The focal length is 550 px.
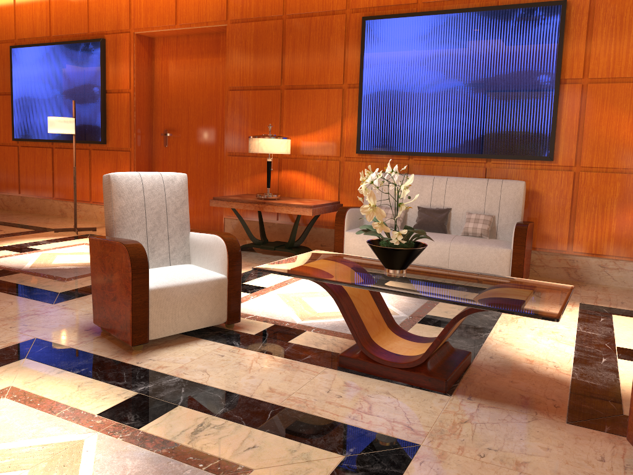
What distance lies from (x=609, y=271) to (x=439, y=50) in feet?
8.75

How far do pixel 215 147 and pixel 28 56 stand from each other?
11.3 feet

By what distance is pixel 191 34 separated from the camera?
739 centimetres

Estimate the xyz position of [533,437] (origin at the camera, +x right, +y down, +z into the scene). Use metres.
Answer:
(0.89, 0.91, 2.25)

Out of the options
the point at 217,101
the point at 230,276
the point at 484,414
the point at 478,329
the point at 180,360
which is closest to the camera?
the point at 484,414

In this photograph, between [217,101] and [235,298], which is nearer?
[235,298]

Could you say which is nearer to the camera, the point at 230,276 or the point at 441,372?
the point at 441,372

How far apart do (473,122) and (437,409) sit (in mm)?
3597

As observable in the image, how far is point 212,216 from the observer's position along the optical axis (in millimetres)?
7510

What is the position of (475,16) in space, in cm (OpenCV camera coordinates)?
(154, -194, 533)

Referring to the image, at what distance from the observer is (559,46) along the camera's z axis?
5015mm

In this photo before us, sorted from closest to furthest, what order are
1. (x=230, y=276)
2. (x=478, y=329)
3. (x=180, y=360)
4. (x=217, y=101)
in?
1. (x=180, y=360)
2. (x=230, y=276)
3. (x=478, y=329)
4. (x=217, y=101)

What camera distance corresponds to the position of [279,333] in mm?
3429

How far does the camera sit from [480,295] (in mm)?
2582

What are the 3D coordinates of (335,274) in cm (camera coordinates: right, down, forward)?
(10, 31, 291)

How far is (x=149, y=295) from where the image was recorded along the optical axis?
3.03 m

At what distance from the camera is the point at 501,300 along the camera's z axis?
2495 mm

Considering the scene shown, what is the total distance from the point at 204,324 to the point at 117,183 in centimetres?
100

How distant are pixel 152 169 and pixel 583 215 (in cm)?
566

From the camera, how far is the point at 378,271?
3.03 meters

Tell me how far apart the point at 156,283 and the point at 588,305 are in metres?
3.34

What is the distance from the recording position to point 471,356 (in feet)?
10.3
